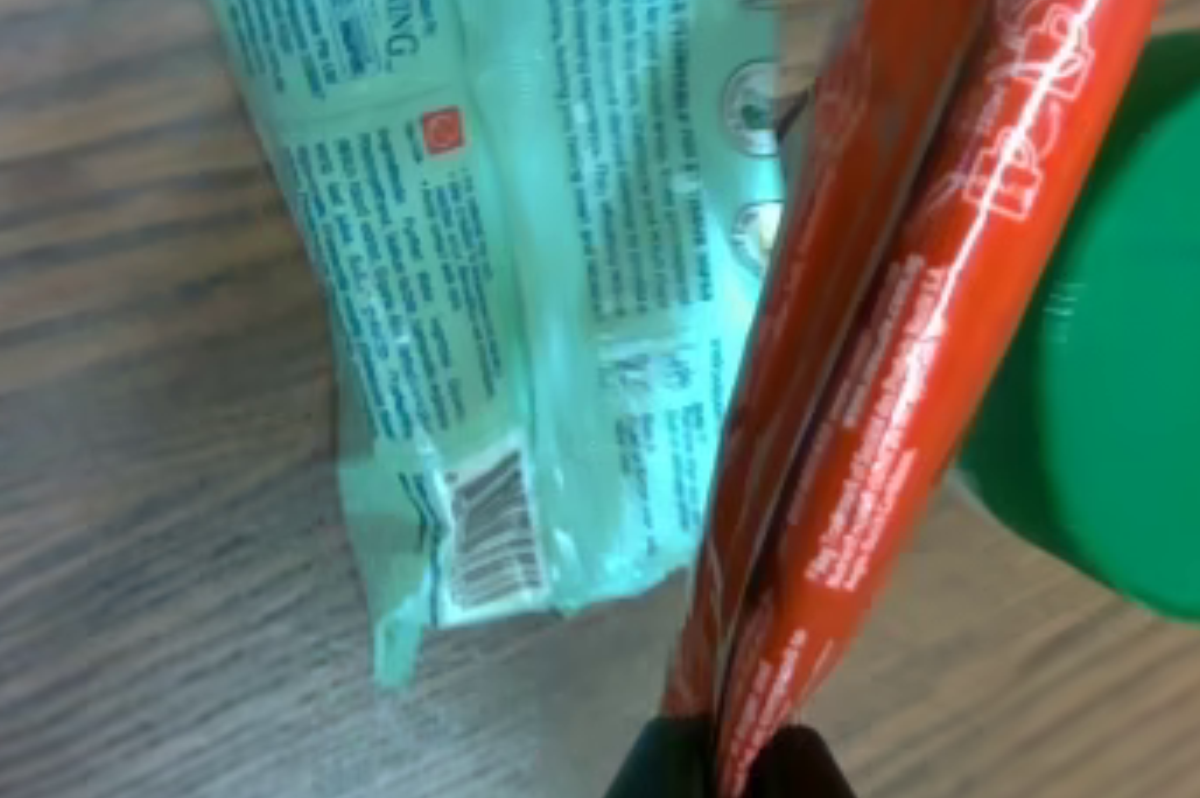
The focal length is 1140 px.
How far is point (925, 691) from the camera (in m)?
0.226
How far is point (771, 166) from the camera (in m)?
0.157
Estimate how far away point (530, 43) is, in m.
0.141
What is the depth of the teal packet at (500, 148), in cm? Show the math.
Actual span ~ 6.4 cm
Edge pixels: (291, 206), (773, 73)
Span in the image = sqrt((773 - 291)**2 + (206 - 73)**2) = 500 px
Distance from the camera = focal length * actual span / span in the image = 1140 * 6.4 / 500 = 14.6 cm
